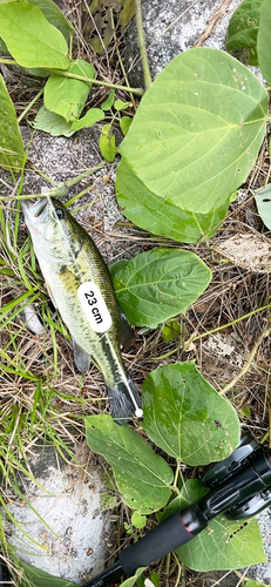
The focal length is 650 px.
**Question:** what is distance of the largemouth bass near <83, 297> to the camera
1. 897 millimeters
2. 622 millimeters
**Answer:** 2. 622 millimeters

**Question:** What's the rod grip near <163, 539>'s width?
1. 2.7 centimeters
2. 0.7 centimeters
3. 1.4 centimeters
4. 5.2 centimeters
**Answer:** 1. 2.7 centimeters

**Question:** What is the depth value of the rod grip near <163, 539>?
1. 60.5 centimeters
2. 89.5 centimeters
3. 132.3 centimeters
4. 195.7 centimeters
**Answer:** 1. 60.5 centimeters

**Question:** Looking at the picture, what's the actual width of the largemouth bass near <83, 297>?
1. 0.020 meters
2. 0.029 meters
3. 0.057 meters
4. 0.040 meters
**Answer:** 3. 0.057 meters

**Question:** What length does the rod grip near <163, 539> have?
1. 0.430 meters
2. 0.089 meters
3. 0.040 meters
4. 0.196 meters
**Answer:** 2. 0.089 meters

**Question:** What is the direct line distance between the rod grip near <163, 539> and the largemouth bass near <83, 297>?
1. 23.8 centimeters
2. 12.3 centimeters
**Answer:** 1. 23.8 centimeters

